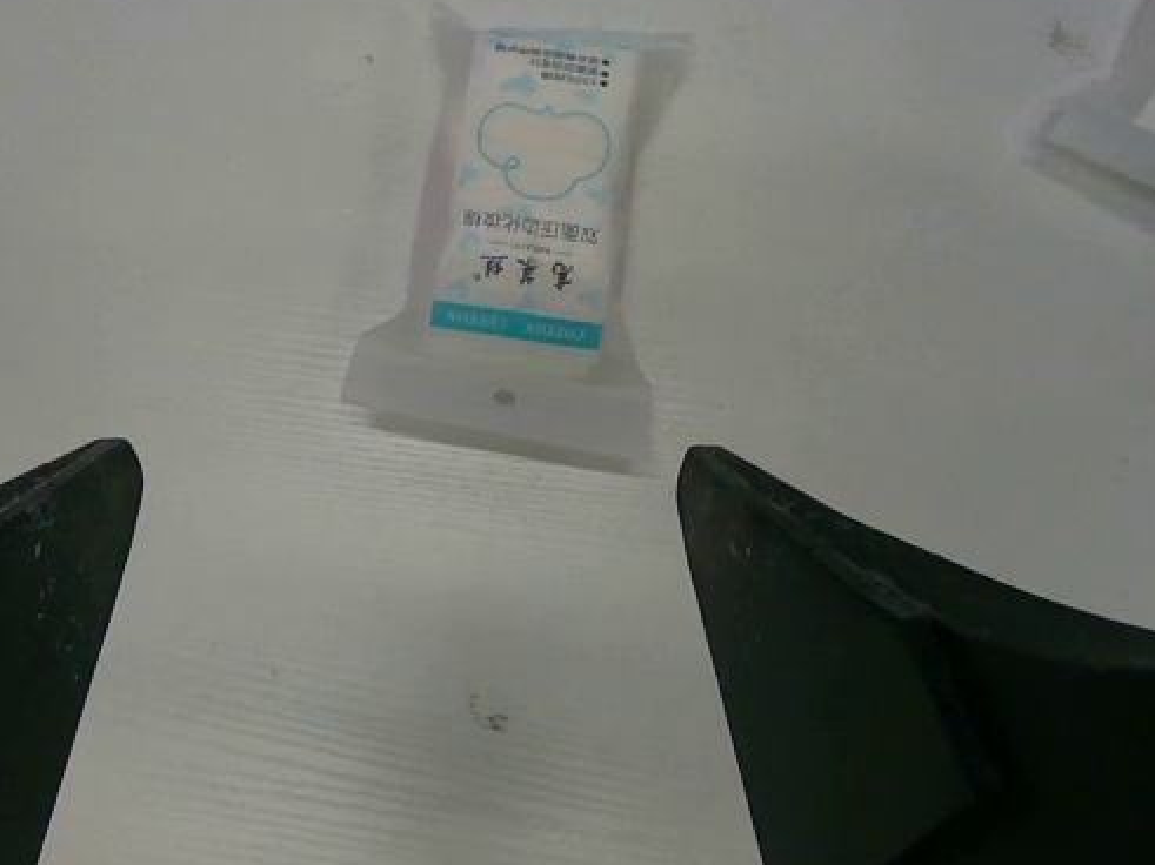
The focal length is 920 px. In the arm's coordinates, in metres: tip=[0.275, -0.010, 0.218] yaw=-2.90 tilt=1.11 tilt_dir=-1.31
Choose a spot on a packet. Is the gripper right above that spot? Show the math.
Packet: at (506, 342)
Where the gripper would land: (446, 522)
Offset right in the image ≈ 0.021 m
Offset up in the image ≈ 0.062 m
Image right, in the arm's axes = (cos(yaw), sin(yaw)) = (cos(-2.90), sin(-2.90)) = (-0.971, -0.239)
Image up, in the arm's axes = (-sin(yaw), cos(yaw)) = (0.239, -0.971)
Move = offset right × image right + offset up × image up = 0.021 × (-0.971, -0.239) + 0.062 × (0.239, -0.971) = (-0.006, -0.065) m
Goal = tip + move = (0.275, -0.010) + (-0.006, -0.065) = (0.269, -0.075) m
Length of the move = √((-0.006)² + (-0.065)²) = 0.065 m
Lined up (within 0.02 m)? 0.065 ≥ 0.02, so no
